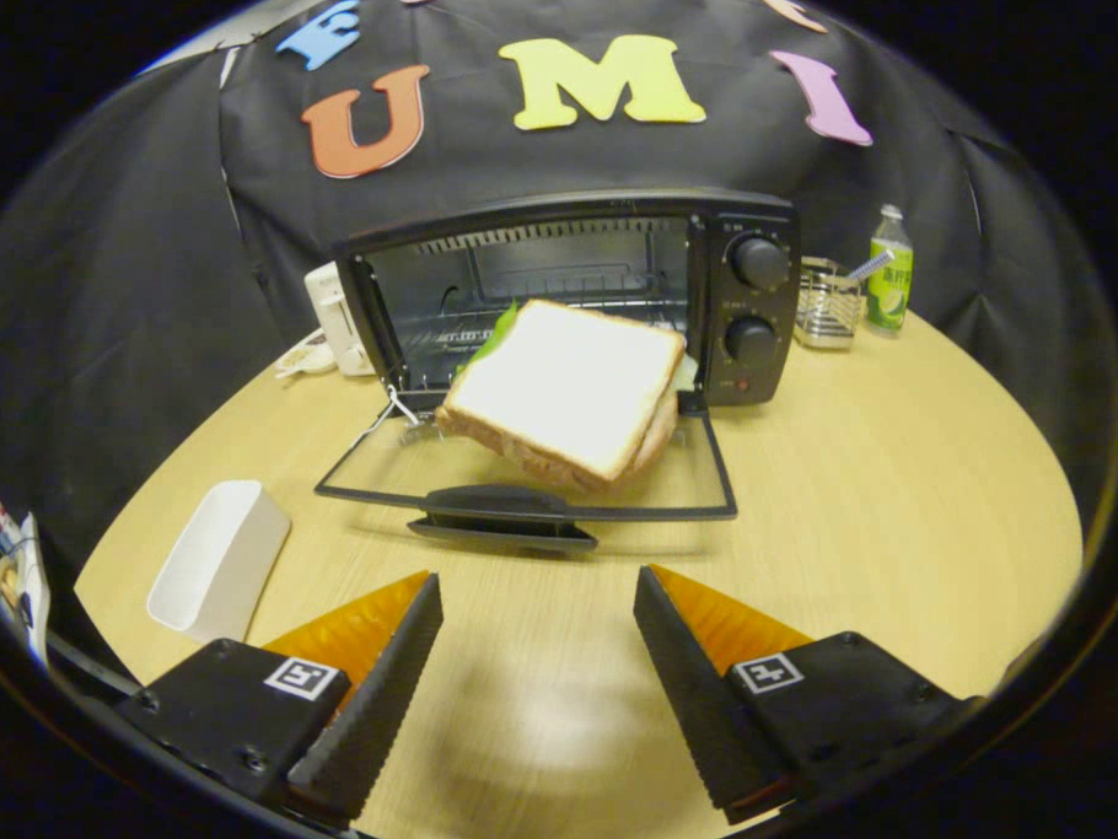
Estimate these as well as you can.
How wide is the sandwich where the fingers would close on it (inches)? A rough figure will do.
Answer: 4
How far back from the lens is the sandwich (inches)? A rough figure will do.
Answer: 7
